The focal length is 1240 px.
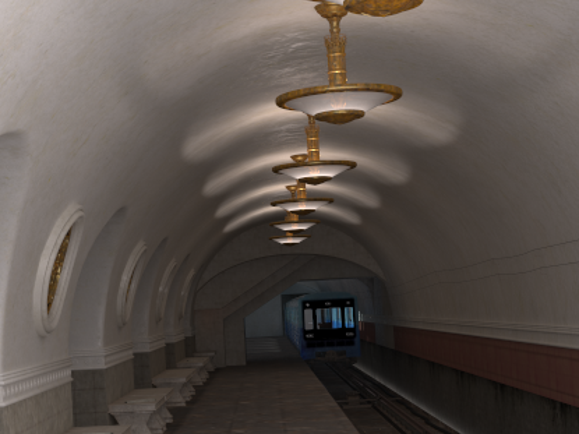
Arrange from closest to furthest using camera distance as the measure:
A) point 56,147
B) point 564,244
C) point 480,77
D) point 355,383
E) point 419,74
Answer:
point 56,147 < point 480,77 < point 419,74 < point 564,244 < point 355,383

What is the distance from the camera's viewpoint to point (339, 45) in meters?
9.97

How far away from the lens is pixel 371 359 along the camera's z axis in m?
43.6

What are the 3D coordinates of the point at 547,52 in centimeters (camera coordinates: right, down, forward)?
(202, -129, 1001)

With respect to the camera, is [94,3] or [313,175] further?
[313,175]

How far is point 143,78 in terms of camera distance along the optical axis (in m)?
9.85

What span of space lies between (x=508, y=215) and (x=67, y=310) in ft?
20.5

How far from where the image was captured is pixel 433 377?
27.7 meters

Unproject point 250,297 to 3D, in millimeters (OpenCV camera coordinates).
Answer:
(-1125, 2325, 35500)

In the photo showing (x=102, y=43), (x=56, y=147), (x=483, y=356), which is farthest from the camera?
(x=483, y=356)

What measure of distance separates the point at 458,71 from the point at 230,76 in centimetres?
214

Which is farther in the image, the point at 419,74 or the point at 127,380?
the point at 127,380

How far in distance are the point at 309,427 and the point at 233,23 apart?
7.97 meters

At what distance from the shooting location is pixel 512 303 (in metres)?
17.8

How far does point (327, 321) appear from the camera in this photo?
44975mm

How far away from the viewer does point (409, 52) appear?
1167 centimetres

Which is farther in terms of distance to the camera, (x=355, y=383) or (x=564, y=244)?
(x=355, y=383)

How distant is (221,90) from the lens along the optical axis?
12.3 meters

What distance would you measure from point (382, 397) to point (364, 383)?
5878 mm

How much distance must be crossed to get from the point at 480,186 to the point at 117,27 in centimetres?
891

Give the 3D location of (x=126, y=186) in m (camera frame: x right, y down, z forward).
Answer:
(-1.74, -0.33, 13.12)

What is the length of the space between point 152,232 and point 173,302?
9.68 m

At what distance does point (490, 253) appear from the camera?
18.4m
